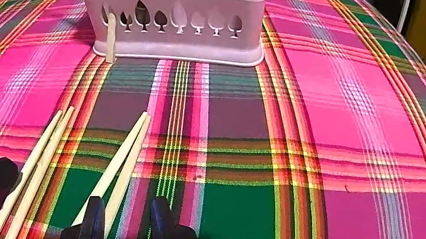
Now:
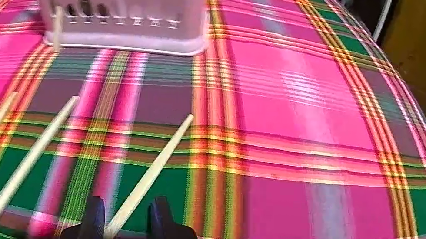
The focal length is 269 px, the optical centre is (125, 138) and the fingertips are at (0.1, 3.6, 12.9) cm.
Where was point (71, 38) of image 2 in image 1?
[126, 48]
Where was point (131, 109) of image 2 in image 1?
[203, 124]
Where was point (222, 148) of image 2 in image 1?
[298, 163]
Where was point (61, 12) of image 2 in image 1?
[115, 20]
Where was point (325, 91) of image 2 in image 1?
[377, 99]
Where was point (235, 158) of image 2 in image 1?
[311, 173]
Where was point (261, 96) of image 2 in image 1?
[324, 107]
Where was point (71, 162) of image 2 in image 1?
[149, 184]
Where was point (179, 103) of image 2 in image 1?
[251, 116]
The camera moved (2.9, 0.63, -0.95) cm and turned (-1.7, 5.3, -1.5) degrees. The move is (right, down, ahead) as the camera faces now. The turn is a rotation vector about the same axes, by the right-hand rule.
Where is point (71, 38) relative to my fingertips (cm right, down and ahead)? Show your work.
Same point in image 1: (126, 48)
Lens distortion: too large to triangulate
Depth by eye ~ 21.7 cm
Right of the camera ~ -4.7 cm
Down from the camera ~ -8.7 cm
From the fingertips = (right, down, depth) - fingertips = (-4.7, -8.7, 21.7) - (0.1, 3.6, 12.9) = (-4.8, -12.3, 8.8) cm
Would the fingertips close on that exact spot? no
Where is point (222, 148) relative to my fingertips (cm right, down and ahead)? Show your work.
Same point in image 1: (298, 163)
Lens distortion: too large to triangulate
Depth by eye ~ 14.3 cm
Right of the camera ~ 5.4 cm
Down from the camera ~ 0.6 cm
From the fingertips = (right, down, depth) - fingertips = (5.4, 0.6, 14.3) - (0.1, 3.6, 12.9) = (5.3, -3.0, 1.4) cm
Would the fingertips close on that exact spot? no
